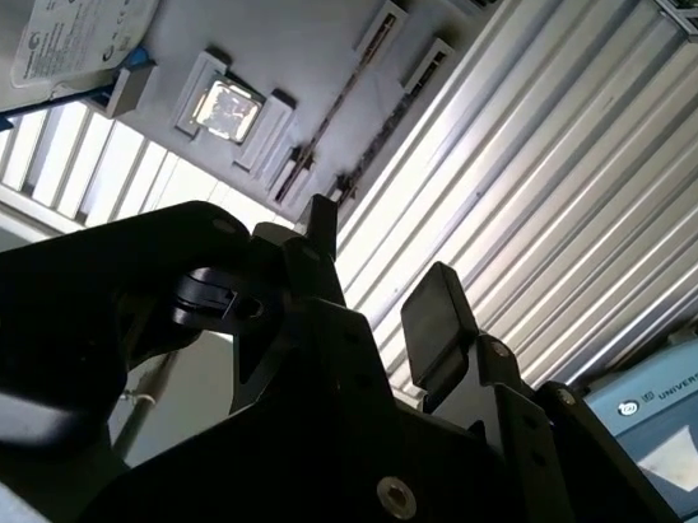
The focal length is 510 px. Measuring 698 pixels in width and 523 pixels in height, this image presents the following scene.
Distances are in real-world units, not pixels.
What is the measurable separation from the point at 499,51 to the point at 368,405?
11.88 inches

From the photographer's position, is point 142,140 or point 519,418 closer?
point 519,418

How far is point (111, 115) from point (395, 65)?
0.571 ft

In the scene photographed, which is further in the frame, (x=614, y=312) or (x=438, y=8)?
(x=614, y=312)

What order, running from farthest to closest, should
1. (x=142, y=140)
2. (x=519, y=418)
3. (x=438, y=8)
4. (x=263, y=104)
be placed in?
(x=142, y=140), (x=263, y=104), (x=438, y=8), (x=519, y=418)

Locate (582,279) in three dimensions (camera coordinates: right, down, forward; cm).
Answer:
(18.4, 1.4, 39.0)

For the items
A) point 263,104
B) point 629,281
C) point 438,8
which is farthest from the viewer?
point 629,281

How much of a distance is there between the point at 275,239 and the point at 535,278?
0.315 m

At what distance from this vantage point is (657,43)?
0.312 meters

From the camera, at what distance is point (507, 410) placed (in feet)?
0.301

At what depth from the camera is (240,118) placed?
0.330m

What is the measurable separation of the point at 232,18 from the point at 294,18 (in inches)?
1.49

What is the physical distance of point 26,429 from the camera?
0.212 ft

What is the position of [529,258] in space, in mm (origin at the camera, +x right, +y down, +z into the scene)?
(138, -2, 383)

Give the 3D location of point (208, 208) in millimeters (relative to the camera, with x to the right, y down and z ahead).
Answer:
(-31, -12, 112)

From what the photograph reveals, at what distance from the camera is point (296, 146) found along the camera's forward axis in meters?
0.342

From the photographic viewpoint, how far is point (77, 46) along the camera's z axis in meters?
0.246

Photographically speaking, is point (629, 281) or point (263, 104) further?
point (629, 281)

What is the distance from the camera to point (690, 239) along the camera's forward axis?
37.3 cm

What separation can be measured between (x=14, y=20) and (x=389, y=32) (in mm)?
185

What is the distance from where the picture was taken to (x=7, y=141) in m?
0.357

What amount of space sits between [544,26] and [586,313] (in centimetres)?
22.5

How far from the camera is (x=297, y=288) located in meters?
0.104
